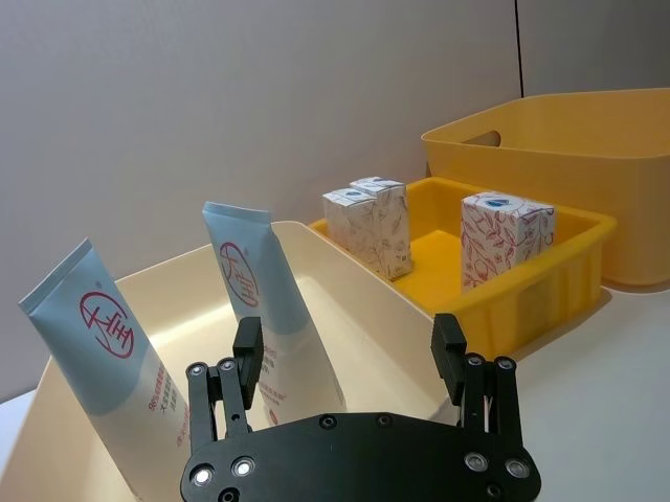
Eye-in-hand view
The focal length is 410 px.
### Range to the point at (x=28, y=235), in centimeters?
39.6 centimeters.

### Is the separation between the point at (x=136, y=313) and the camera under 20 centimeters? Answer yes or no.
No.

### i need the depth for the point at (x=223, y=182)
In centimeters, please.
45.3 centimeters.

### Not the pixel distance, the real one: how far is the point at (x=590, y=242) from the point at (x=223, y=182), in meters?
0.352 meters.

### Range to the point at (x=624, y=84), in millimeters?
642 millimeters.

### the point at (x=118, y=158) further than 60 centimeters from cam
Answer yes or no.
No.

